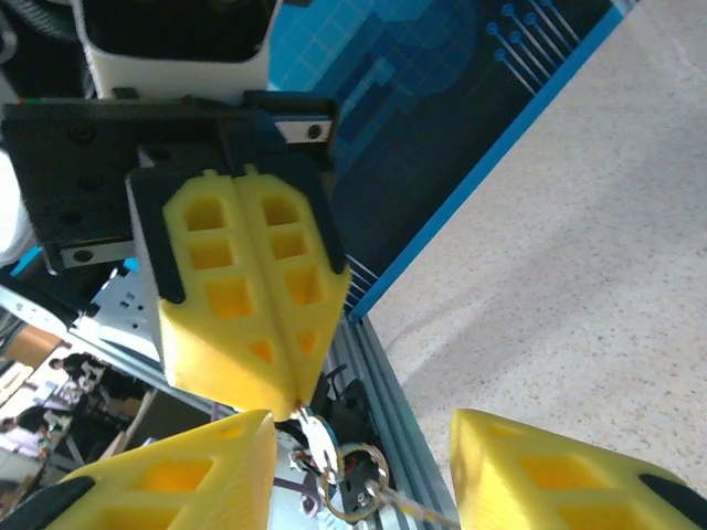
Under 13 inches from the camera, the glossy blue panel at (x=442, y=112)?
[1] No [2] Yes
1
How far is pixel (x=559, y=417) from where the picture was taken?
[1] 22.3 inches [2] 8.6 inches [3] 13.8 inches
3
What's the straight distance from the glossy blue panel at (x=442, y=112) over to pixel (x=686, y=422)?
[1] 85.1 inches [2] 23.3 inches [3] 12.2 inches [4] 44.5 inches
2
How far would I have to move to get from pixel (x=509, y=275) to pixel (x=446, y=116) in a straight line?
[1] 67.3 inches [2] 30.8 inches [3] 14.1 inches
3
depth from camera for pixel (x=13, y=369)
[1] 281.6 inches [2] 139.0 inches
2
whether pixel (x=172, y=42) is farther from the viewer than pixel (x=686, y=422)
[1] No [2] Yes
1
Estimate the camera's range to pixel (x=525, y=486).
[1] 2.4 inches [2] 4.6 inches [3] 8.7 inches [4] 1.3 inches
1
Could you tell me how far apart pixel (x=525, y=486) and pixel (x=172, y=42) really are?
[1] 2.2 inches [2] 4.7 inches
2
